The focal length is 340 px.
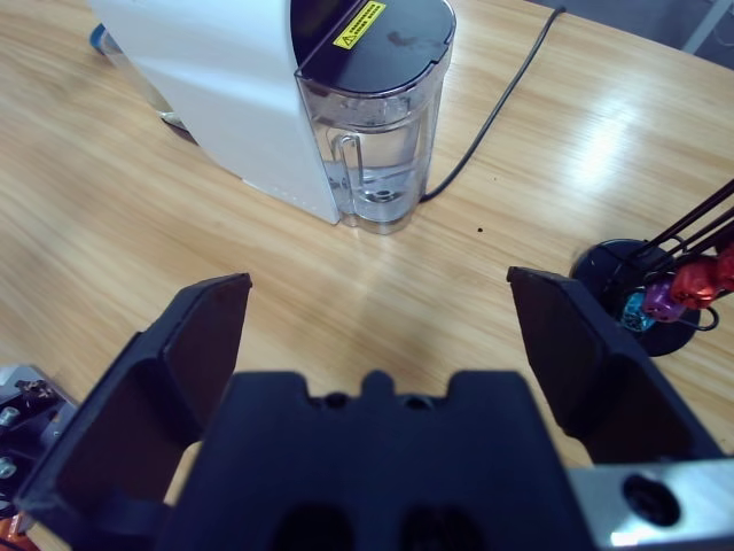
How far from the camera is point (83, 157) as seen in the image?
406mm

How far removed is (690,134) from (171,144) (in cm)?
59.1

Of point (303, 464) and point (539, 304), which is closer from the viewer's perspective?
point (303, 464)

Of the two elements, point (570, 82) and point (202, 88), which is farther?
point (570, 82)

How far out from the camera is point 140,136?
41.2 centimetres

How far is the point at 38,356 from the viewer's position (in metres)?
0.324

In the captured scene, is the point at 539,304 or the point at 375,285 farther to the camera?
the point at 375,285

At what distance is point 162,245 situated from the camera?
1.176 ft

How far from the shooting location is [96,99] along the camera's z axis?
1.440 ft

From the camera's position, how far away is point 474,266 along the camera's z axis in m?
0.330

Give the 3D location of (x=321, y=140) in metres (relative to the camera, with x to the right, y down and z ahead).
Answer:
(-0.039, -0.108, 0.243)

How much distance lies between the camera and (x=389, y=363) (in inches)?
11.96

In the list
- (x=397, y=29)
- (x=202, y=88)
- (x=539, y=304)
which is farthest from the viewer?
(x=202, y=88)

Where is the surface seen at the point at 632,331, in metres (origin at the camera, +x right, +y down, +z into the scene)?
(0.212, 0.032, 0.281)

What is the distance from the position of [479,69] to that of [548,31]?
11.3 cm

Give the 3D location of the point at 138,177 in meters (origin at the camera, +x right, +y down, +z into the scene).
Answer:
(-0.275, -0.132, 0.391)

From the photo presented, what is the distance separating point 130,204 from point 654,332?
1.756 feet

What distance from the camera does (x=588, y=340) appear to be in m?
0.078

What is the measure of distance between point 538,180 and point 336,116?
0.796ft

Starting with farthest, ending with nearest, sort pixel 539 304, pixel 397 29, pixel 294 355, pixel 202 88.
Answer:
pixel 294 355 → pixel 202 88 → pixel 397 29 → pixel 539 304

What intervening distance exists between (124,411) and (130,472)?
12 mm

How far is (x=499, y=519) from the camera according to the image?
40mm

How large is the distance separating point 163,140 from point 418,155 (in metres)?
0.330
